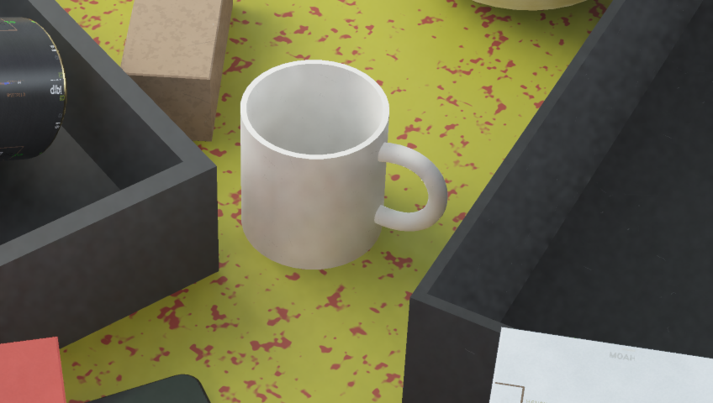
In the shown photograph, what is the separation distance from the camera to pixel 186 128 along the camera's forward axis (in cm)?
109.0

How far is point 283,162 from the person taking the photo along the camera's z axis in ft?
3.215

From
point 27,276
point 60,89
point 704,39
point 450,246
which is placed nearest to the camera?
point 450,246

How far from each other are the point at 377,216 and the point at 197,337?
0.376ft

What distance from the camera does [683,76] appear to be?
3.758ft

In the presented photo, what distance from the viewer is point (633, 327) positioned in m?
1.004

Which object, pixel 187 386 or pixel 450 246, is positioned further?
pixel 187 386

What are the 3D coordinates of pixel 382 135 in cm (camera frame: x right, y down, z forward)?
(1.3, -3.3, 99.2)

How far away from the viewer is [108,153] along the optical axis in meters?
1.055

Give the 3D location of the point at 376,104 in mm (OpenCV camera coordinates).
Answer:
(10, -50, 1019)

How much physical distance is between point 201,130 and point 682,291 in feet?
0.907

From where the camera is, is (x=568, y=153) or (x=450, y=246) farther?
(x=568, y=153)

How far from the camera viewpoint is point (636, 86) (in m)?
1.106

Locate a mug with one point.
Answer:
(323,189)

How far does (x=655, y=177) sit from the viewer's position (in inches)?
42.67

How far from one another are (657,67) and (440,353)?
13.28 inches

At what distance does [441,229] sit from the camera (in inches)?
41.48

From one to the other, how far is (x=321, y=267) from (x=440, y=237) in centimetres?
6.8
